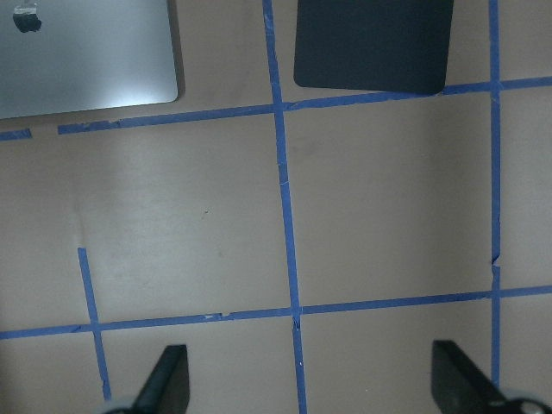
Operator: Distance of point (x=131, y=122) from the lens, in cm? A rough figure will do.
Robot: 45 centimetres
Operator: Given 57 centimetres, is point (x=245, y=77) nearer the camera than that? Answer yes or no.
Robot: yes
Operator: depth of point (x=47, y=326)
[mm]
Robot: 487 millimetres
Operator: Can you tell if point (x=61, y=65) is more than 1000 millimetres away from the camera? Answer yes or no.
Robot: no
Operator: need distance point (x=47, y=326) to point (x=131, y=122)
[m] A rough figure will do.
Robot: 0.27 metres
